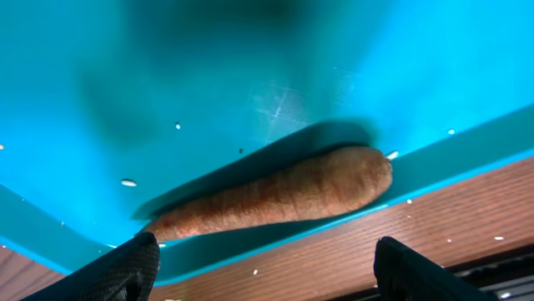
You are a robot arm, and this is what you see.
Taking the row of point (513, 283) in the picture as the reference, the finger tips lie above it.
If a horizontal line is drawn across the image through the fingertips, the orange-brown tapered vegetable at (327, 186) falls above it.
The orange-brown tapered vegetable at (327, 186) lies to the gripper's right.
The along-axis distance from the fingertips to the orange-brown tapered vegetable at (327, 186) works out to 2 centimeters.
